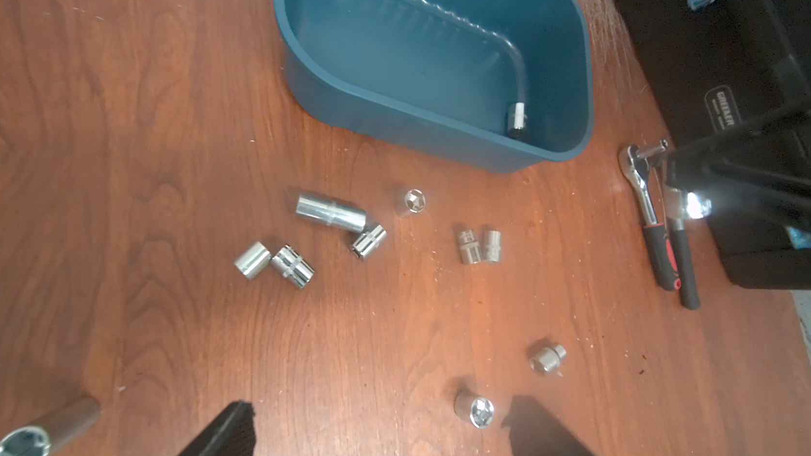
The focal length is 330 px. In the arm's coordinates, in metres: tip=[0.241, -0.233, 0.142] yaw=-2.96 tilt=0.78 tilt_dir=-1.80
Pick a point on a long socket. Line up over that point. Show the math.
Long socket: pixel (41, 433)
Where the gripper would land: (313, 347)
Gap right in the image: about -0.117 m
Gap up in the image: about -0.021 m
Image right, in the arm's axes = (cos(yaw), sin(yaw)) = (cos(-2.96), sin(-2.96)) = (-0.984, -0.181)
Image up, in the arm's axes = (-sin(yaw), cos(yaw)) = (0.181, -0.984)
Move = gap right * image right + gap up * image up = -0.117 * (-0.984, -0.181) + (-0.021) * (0.181, -0.984) = (0.111, 0.042) m
Target = tip + move = (0.241, -0.233) + (0.111, 0.042) = (0.352, -0.191) m
Distance to move = sqrt(0.111^2 + 0.042^2) = 0.119 m
Lined up before moving (within 0.02 m)? 0.119 >= 0.02, so no
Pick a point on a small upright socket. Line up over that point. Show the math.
Small upright socket: pixel (475, 410)
Where the gripper would land: (313, 347)
Gap right in the image: about 0.115 m
Gap up in the image: about -0.043 m
Image right, in the arm's axes = (cos(yaw), sin(yaw)) = (cos(-2.96), sin(-2.96)) = (-0.984, -0.181)
Image up, in the arm's axes = (-sin(yaw), cos(yaw)) = (0.181, -0.984)
Move = gap right * image right + gap up * image up = 0.115 * (-0.984, -0.181) + (-0.043) * (0.181, -0.984) = (-0.121, 0.021) m
Target = tip + move = (0.241, -0.233) + (-0.121, 0.021) = (0.120, -0.212) m
Distance to move = sqrt((-0.121)^2 + 0.021^2) = 0.123 m
Lined up before moving (within 0.02 m)? 0.123 >= 0.02, so no
